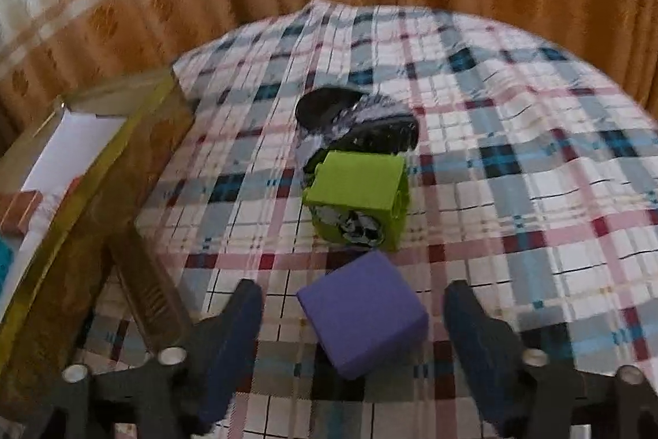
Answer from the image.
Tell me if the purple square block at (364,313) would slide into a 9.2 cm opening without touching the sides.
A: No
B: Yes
B: Yes
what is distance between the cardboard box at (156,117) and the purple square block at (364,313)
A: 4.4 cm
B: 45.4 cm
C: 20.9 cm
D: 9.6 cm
C: 20.9 cm
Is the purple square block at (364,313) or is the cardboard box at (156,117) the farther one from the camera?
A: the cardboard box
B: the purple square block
A: the cardboard box
